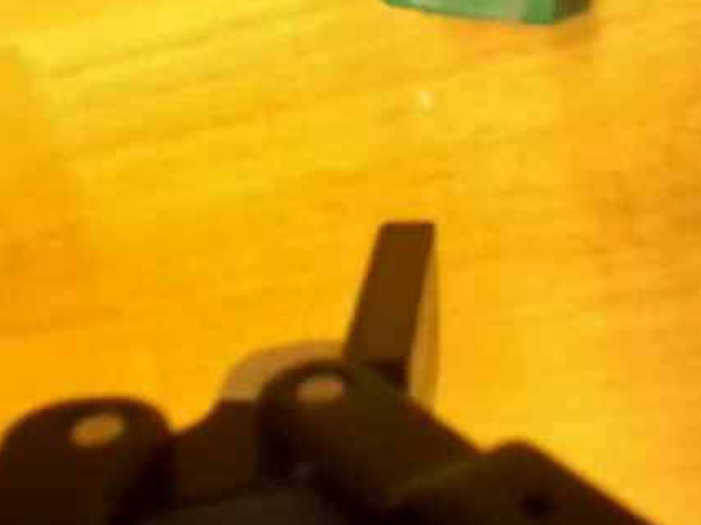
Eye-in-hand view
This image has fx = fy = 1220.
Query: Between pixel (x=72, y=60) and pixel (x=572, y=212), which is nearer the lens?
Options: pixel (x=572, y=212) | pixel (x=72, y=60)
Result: pixel (x=572, y=212)
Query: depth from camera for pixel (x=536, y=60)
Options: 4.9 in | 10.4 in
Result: 10.4 in
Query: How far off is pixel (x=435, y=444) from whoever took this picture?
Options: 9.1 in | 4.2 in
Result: 4.2 in
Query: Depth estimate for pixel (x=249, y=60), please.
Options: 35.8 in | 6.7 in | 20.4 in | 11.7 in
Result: 11.7 in
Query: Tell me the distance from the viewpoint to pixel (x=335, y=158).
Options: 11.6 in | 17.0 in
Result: 11.6 in
